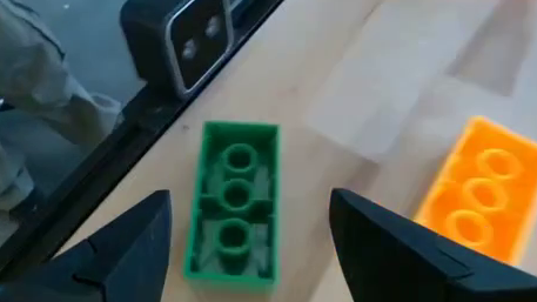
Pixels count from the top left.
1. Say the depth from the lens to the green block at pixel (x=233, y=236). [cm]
About 14.2 cm.
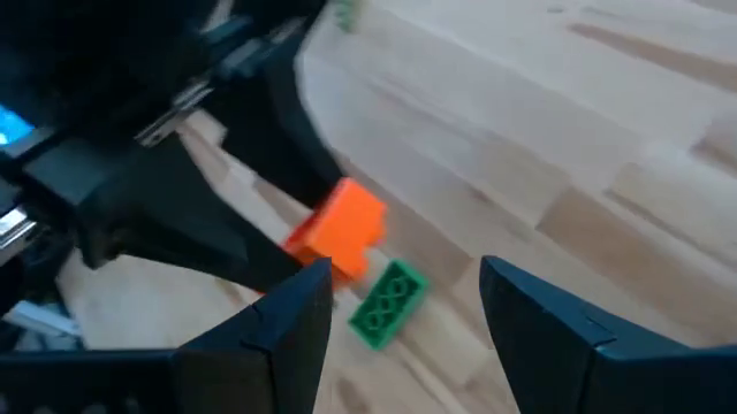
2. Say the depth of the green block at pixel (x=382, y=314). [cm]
About 28.5 cm.
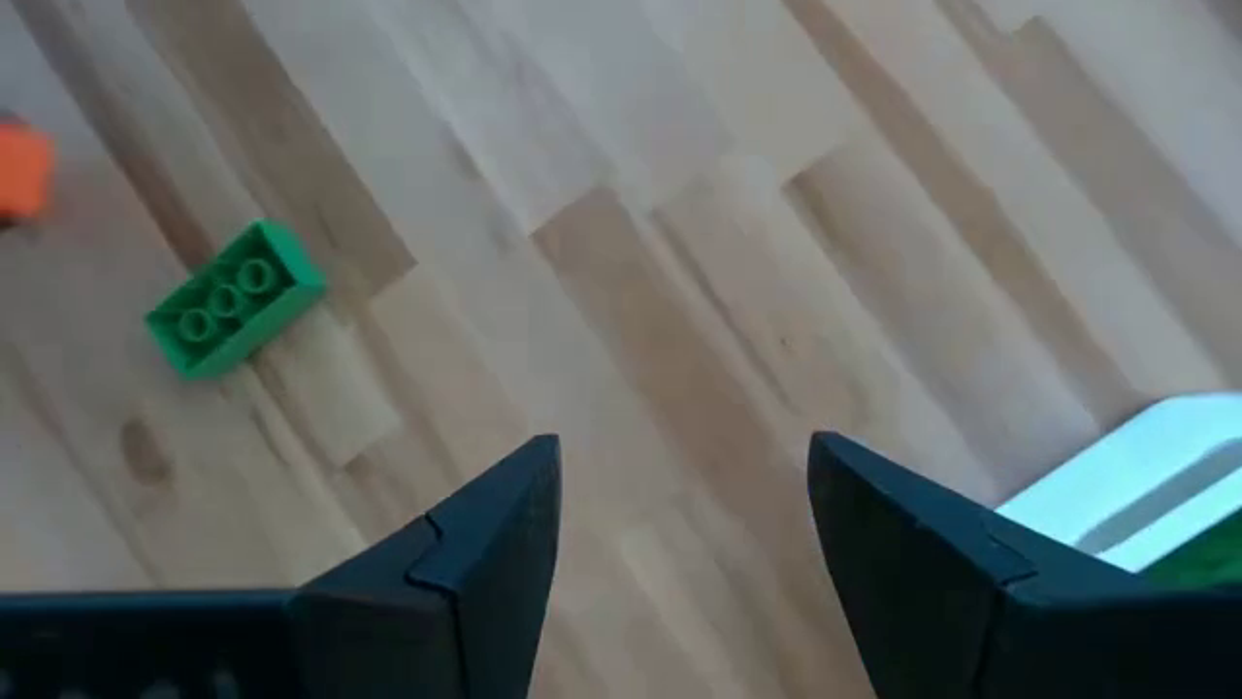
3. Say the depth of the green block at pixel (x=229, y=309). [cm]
About 25.4 cm.
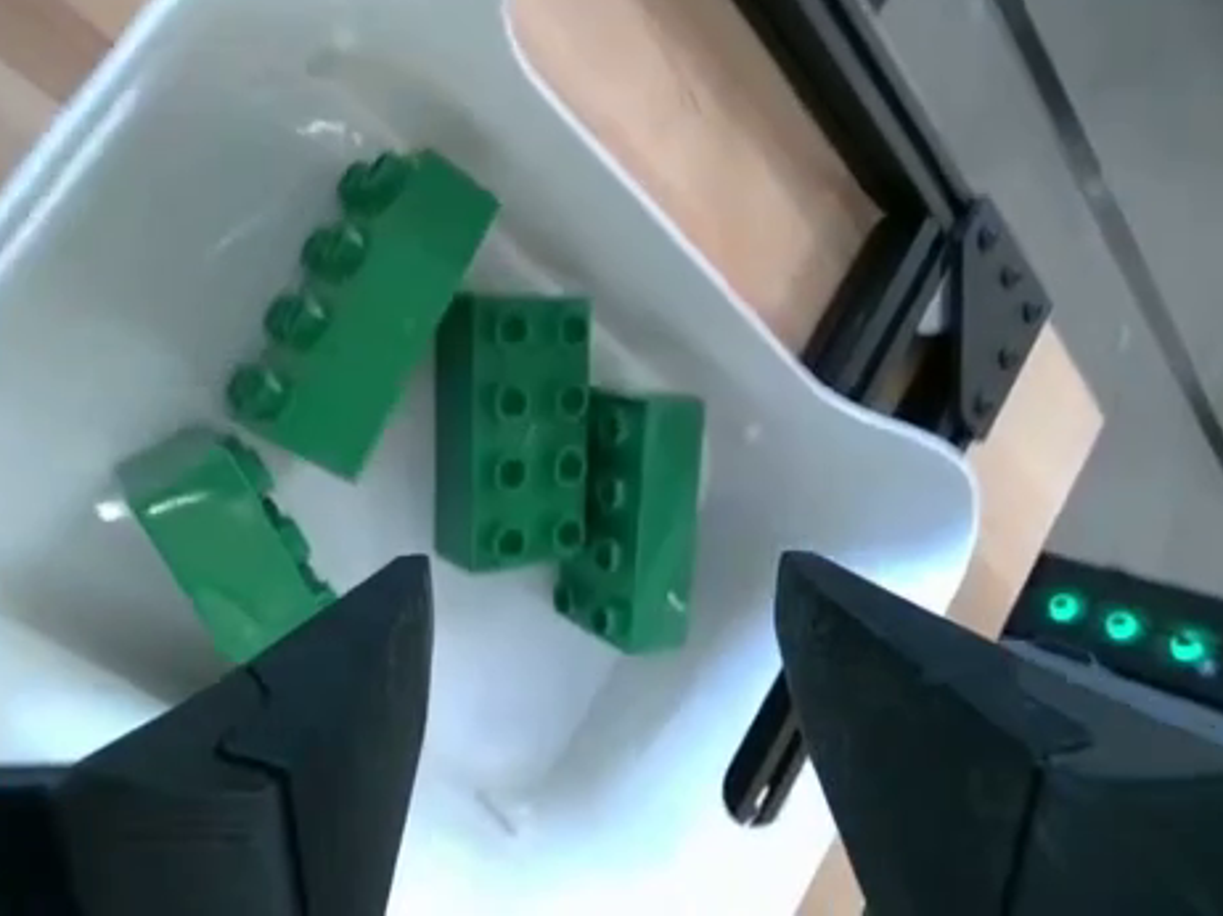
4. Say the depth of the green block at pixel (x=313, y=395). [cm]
About 16.3 cm.
